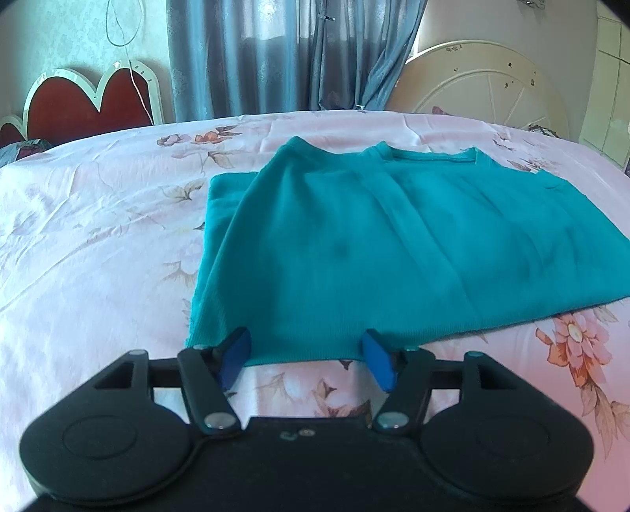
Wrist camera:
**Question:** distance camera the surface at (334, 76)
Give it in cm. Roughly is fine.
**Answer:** 132 cm.

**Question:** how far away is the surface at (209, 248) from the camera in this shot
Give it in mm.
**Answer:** 199 mm.

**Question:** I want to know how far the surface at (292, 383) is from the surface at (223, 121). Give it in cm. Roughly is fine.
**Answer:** 48 cm.

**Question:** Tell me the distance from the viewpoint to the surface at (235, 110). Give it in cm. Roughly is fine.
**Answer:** 138 cm.

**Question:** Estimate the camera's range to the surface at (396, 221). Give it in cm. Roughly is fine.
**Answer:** 23 cm.

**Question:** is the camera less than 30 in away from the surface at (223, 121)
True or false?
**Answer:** True.

